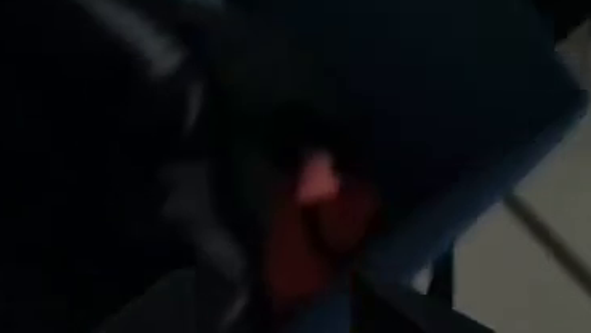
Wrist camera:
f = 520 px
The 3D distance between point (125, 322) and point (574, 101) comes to 28.6cm.
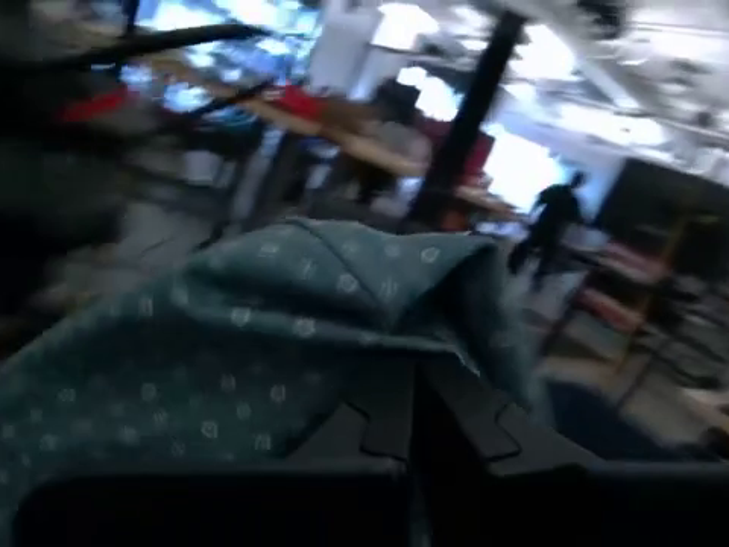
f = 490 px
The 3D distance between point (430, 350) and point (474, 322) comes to 1.5cm.
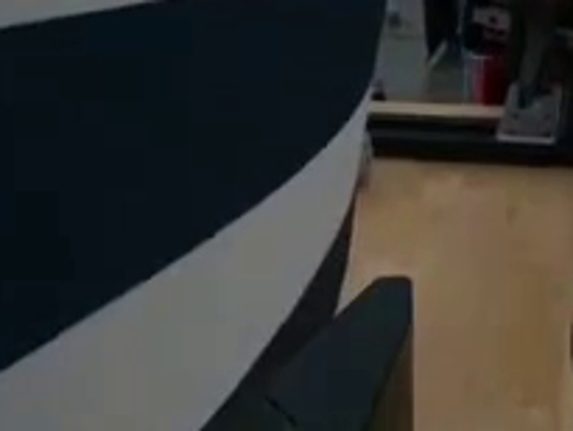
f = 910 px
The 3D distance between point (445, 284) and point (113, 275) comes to 35.7cm.
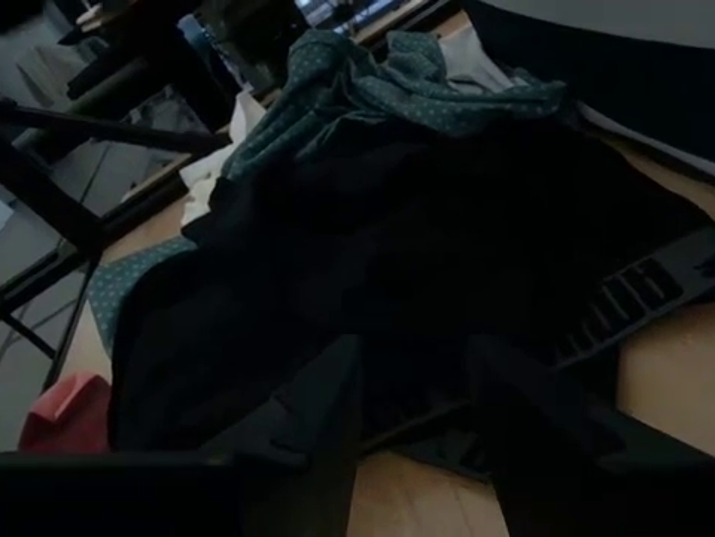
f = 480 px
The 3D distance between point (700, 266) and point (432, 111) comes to 18.8cm.
